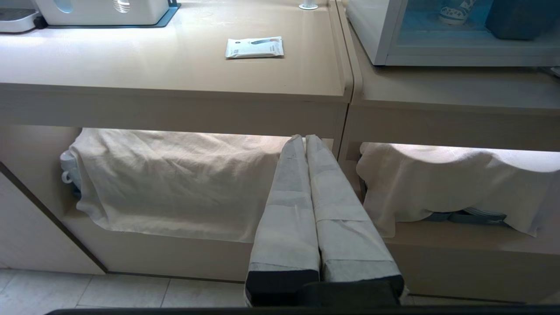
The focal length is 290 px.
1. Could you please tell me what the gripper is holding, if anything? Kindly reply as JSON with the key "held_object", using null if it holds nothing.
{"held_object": null}
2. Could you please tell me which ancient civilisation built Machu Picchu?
The Inca civilisation
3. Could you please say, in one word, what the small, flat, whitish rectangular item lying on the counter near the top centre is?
Packet
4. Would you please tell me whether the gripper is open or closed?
Closed, or nearly so
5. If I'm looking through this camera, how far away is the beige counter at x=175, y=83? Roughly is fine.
approx. 52 centimeters
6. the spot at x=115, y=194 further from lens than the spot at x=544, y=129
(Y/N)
Y
